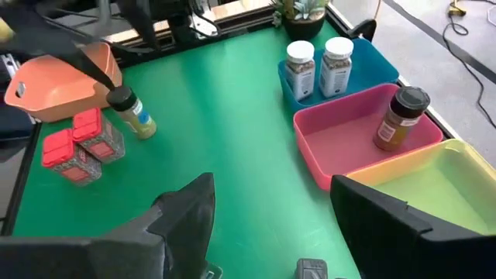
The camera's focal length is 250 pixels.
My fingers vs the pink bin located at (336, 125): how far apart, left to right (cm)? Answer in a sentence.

Laterally, the pink bin located at (336, 125) lies away from the gripper tips by 14.4 cm to the right.

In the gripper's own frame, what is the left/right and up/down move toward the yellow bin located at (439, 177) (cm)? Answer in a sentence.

In gripper coordinates, pointing the fingers straight at the yellow bin located at (439, 177) calls for a shift of 27.7 cm to the right and 13.0 cm down.

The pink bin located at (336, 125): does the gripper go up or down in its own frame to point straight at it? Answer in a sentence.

In the gripper frame, pointing straight at the pink bin located at (336, 125) requires the gripper to move down.

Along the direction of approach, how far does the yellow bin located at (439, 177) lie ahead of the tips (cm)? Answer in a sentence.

Ignoring sideways offset, the yellow bin located at (439, 177) is ahead of the fingertips along the approach axis by 24.2 cm.

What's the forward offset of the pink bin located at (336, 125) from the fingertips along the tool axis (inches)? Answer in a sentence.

The forward distance from the fingertips along the gripper's axis to the pink bin located at (336, 125) is 13.6 in.

